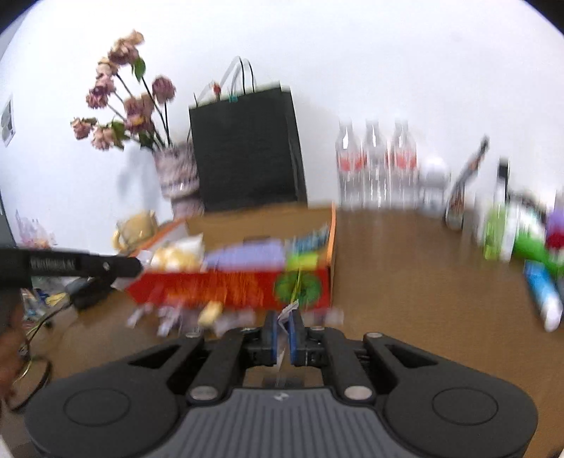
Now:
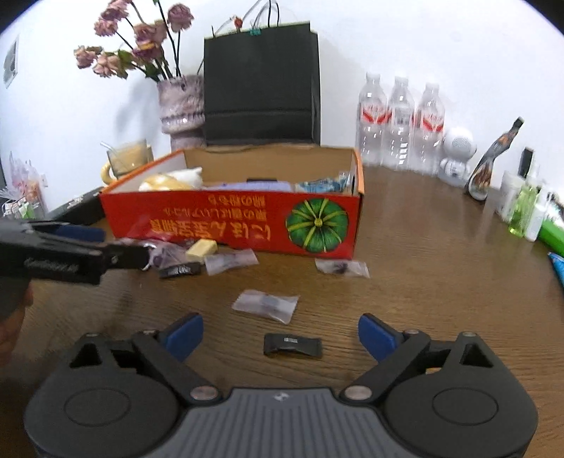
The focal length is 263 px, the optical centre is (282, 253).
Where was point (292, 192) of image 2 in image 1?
[275, 266]
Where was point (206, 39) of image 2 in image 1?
[191, 109]
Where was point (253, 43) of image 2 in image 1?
[233, 111]
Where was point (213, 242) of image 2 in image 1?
[219, 305]
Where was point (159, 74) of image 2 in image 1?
[153, 143]
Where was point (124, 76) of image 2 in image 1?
[121, 147]
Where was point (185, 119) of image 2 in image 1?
[182, 184]
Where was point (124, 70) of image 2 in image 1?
[120, 142]
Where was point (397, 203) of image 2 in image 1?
[375, 247]
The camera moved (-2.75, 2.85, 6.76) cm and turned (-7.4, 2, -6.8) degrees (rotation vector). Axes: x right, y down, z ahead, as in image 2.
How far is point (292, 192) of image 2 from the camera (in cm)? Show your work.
Match in image 1: (275, 266)
Lens distortion: small
Without the rotation = (275, 266) rotated by (7.4, -2, 6.8) degrees = (266, 231)
Shift in y = 231 - 192 = 39 px
Pixels from centre = 231 - 253 = -22 px
Depth = (focal length * move down - pixels from centre * move ahead) / shift = (263 * 2.85 - (-22) * 6.76) / 39 = (749.55 - (-148.72)) / 39 = 898.27 / 39 = 23.0 cm
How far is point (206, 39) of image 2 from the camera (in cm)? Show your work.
Match in image 1: (191, 109)
Lens distortion: too large to triangulate
Depth ~ 42.6 cm
